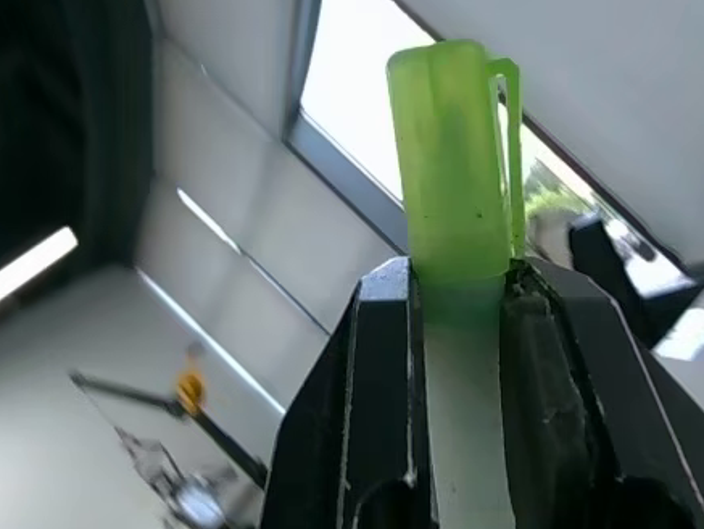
Operator: the depth at the spot at pixel (643,366)?
Robot: 6.7 centimeters.
Operator: Point to a lime green marker.
Robot: (448,187)
Operator: How far back from the lens is the spot at pixel (400,168)?
Robot: 9.4 centimeters.
